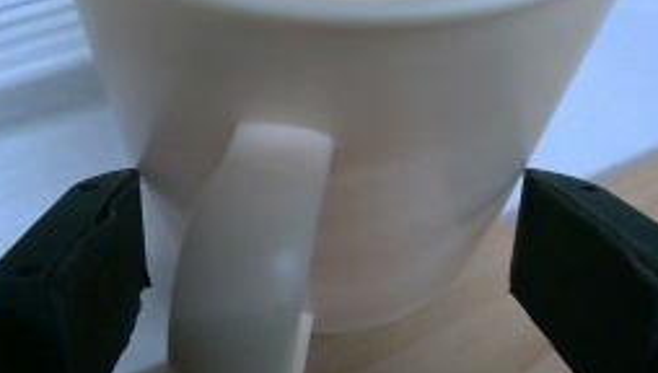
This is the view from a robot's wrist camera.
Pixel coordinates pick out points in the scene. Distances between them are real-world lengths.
**I'm wondering how far pixel [597, 356] is from pixel [454, 343].**
about 64 mm

**how far away is pixel [480, 371] from the camera in this shot**
about 142 mm

**In the actual world, pixel [480, 371] is how far from pixel [50, 286]?**
about 110 mm

**Can you tell how far pixel [454, 343] is from the camera?**
about 146 mm

**Does pixel [612, 27] appear deeper in the image than pixel [50, 286]?**
yes

